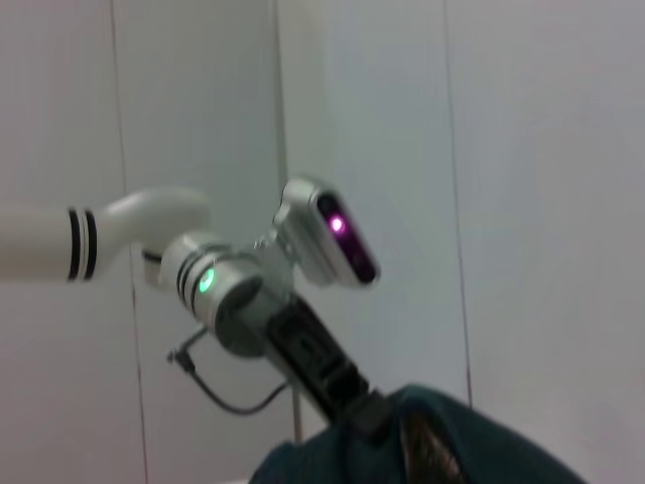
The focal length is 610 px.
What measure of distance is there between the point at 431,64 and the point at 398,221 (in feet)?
0.724

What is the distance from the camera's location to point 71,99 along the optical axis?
1469 mm

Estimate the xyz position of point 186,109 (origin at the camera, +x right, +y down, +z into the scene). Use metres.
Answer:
(-0.354, -0.338, 1.527)

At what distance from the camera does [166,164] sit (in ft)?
4.985

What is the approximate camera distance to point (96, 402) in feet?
4.916

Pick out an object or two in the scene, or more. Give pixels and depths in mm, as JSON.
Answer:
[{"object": "bag", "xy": [454, 449], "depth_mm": 270}]

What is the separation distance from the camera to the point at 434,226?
77.5cm

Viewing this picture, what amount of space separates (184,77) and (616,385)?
1.287 m

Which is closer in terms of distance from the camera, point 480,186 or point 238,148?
point 480,186

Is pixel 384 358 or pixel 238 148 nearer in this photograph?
pixel 384 358

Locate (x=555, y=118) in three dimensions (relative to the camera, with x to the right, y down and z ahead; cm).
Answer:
(20.8, -11.6, 56.4)

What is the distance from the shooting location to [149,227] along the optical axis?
0.510m

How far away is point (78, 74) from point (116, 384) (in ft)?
2.479

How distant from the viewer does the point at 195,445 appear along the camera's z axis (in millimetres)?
1545

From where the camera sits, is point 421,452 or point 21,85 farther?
point 21,85

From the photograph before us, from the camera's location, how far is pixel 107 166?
149.0 cm

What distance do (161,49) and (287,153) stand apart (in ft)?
1.307

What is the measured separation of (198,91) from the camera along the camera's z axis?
153.1cm
